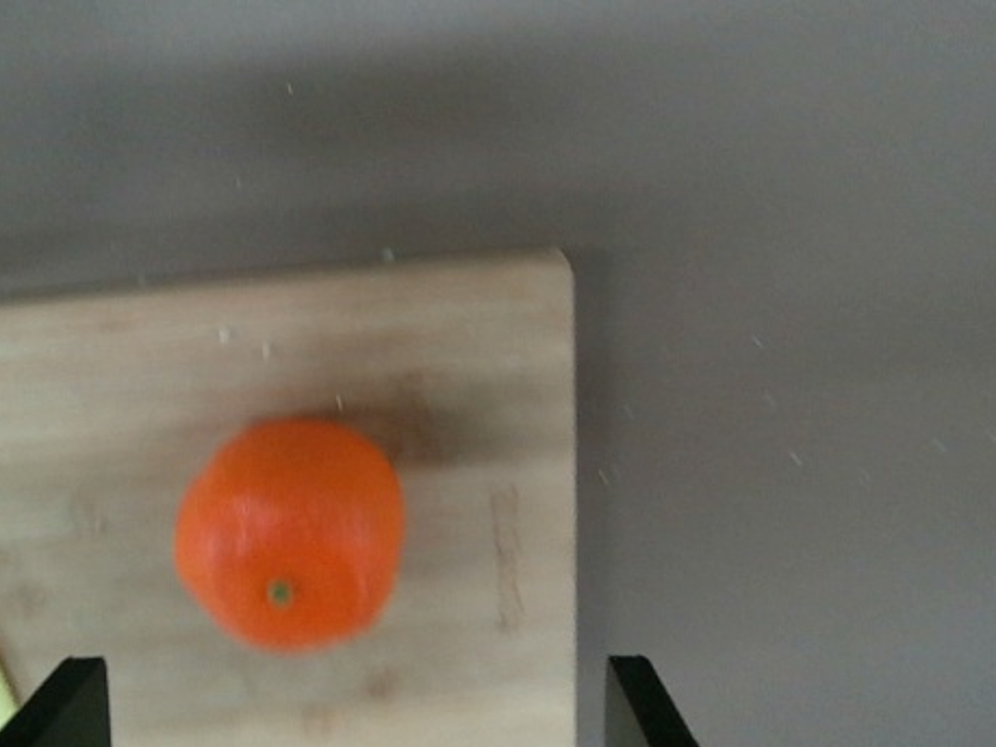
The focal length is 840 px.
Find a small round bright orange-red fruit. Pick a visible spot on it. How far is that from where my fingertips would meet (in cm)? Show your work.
Where the fingertips would meet: pixel (359, 675), depth ≈ 16.4 cm
Small round bright orange-red fruit: pixel (291, 530), depth ≈ 24.4 cm
Ahead = object depth − fingertip depth = 24.4 − 16.4 = 8.0 cm
Right of the fingertips ≈ -2.5 cm
Down from the fingertips ≈ -1.2 cm
Total distance = √(ahead² + right² + down²) = √(8.0² + (-2.5)² + (-1.2)²) = 8.5 cm
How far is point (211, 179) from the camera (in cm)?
27.0
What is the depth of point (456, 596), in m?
0.33
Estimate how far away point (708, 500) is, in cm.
32.6
